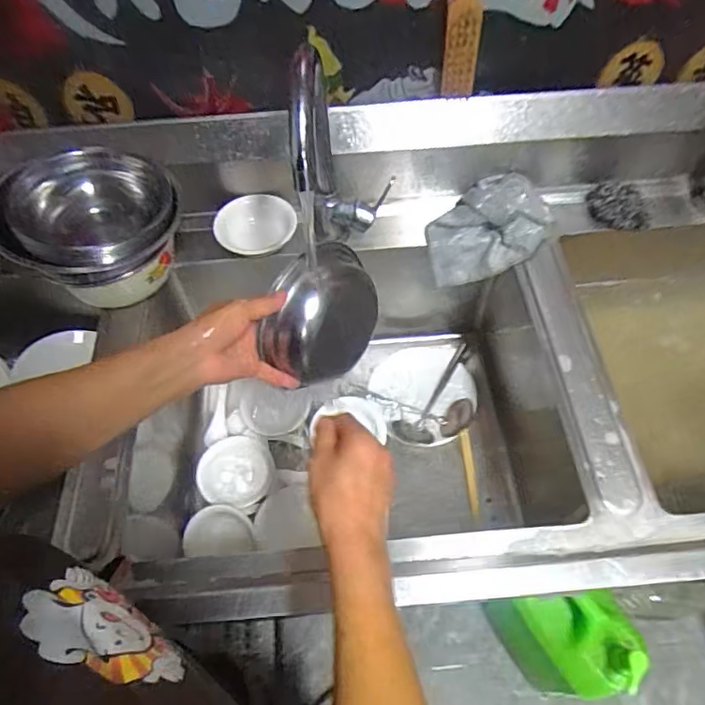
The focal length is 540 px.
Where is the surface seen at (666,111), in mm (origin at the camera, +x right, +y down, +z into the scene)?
(433, -333, 748)

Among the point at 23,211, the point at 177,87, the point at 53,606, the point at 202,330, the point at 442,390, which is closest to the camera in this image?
the point at 53,606

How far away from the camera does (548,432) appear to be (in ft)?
2.87

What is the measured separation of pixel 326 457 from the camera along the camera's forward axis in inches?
17.91

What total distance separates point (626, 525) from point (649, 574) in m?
0.05

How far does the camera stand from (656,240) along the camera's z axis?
0.89m

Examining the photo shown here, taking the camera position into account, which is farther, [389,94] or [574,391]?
[389,94]

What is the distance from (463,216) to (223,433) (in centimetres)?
49.9

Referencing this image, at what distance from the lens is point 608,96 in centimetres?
74.2

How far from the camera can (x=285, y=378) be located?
60.1cm

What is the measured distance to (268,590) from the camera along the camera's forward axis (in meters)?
0.53

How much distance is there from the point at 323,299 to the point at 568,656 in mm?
751

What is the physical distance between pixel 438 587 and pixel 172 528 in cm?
41.8

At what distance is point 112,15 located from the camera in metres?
0.64

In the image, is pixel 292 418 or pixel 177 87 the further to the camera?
pixel 292 418

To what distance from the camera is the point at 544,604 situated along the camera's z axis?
0.94 m

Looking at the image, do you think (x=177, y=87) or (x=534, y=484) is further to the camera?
(x=534, y=484)

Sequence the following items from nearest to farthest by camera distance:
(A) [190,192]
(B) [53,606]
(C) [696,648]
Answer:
1. (B) [53,606]
2. (A) [190,192]
3. (C) [696,648]

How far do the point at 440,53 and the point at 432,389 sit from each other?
0.49 metres

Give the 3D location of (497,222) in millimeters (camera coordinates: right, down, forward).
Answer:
(202, -181, 757)

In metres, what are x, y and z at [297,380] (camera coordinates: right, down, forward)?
(-0.061, 0.031, 0.605)

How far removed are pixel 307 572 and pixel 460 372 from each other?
0.48 metres

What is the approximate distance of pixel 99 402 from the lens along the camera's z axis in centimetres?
46.2
